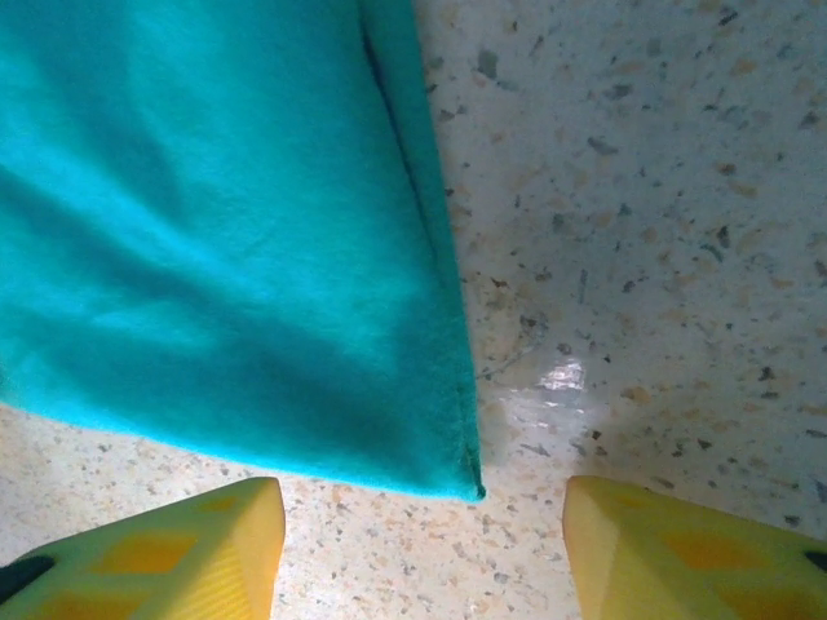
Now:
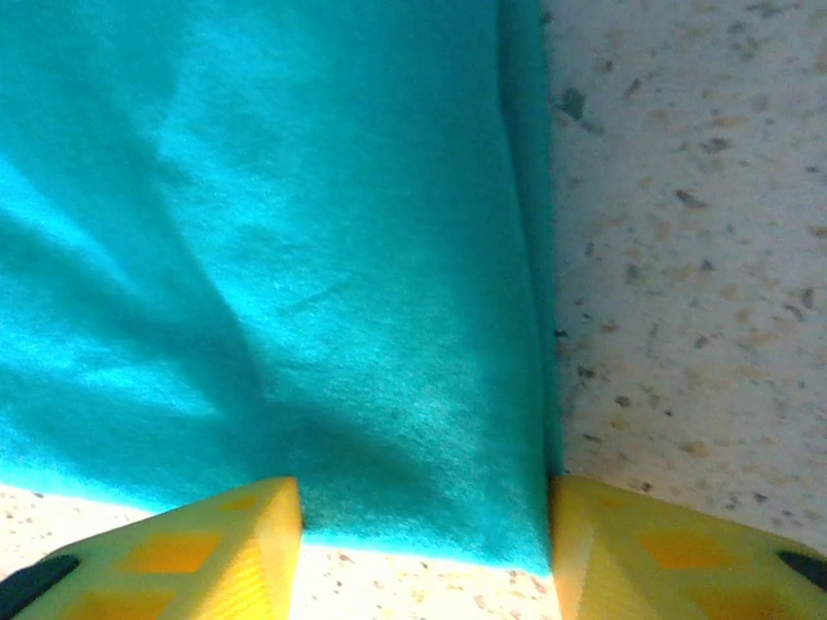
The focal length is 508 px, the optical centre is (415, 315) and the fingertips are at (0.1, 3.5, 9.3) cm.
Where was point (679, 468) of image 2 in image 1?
[623, 415]
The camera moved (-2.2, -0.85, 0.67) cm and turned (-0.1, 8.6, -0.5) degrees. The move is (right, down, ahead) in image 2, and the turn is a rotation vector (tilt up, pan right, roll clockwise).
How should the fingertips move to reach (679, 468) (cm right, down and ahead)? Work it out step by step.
Same point in image 1: (623, 415)
Lens distortion: small
Corrected for the turn = (623, 415) rotated by (0.1, -8.6, 0.5) degrees = (538, 411)
Parallax in x = 538 - 679 = -141 px
Pixels from centre = 538 - 415 = 123 px
Depth = (focal length * move right - pixels from centre * move ahead) / parallax = (508 * (-2.2) - 123 * 0.67) / (-141) = (-1117.6 - 82.41) / (-141) = -1200.01 / (-141) = 8.5 cm
Right of the camera = (x - centre x) * depth / focal length = (679 - 415) * 8.5 / 508 = 4.4 cm
Down from the camera = (y - centre y) * depth / focal length = (468 - 315) * 8.5 / 508 = 2.6 cm
Offset = (right, down, depth) - fingertips = (4.4, 2.6, 8.5) - (0.1, 3.5, 9.3) = (4.3, -0.9, -0.8) cm
Would the fingertips close on that exact spot? maybe
